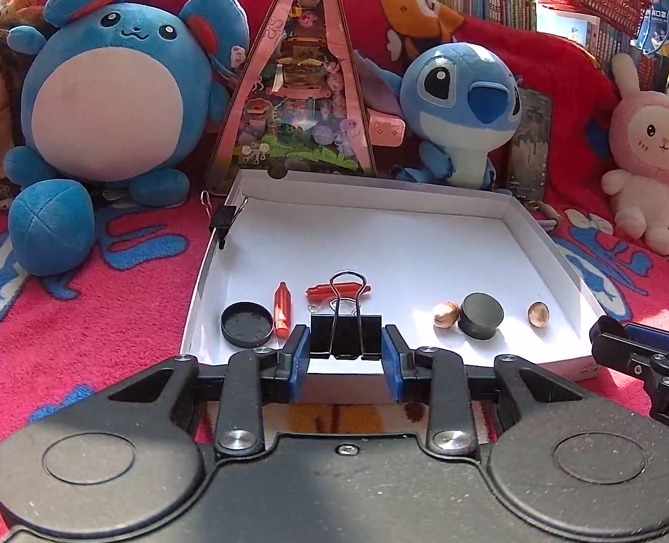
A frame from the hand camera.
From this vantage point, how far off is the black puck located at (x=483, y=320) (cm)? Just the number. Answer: 24.5
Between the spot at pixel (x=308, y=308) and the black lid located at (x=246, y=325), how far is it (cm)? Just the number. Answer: 4.6
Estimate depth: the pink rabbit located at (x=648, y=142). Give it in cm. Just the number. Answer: 37.4
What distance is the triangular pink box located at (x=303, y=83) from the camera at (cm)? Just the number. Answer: 31.8
